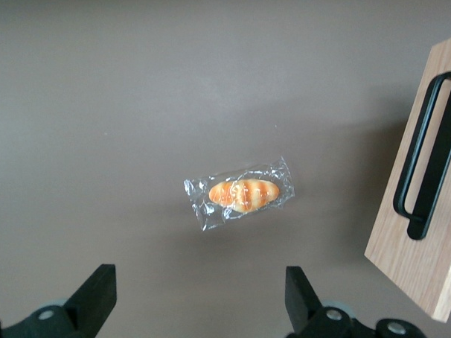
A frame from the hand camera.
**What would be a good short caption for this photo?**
Wrapped bread on a grey surface

**What forward distance along the tool axis separates the fingertips from the handle located at <438, 160>? (Unit: centimetres) No need to be exact.**
15 cm

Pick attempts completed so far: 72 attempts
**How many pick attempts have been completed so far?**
72 attempts

**What lateral and vertical jog brings the TCP onto the line toward the handle located at <438, 160>? (Unit: centimetres) No need to be exact.**
Right 24 cm and up 3 cm

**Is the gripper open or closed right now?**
The gripper is open, with its two fingers spread apart.

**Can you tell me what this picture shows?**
A small bread-like item in clear plastic wrap lies on a plain grey surface, with a light wooden piece with a black handle at the right and two dark gripper fingers at the bottom.

